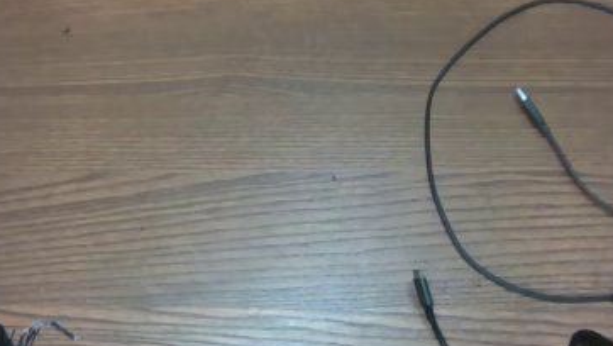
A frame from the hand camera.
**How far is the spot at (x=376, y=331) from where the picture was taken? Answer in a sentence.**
The spot at (x=376, y=331) appears at a camera distance of 45.0 centimeters.

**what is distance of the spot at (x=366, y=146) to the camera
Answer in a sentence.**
From where the picture was taken, the spot at (x=366, y=146) is about 50.8 centimeters away.

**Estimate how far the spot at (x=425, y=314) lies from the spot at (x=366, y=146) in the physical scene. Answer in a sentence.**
distance from the spot at (x=366, y=146) to the spot at (x=425, y=314) is roughly 15.6 centimeters

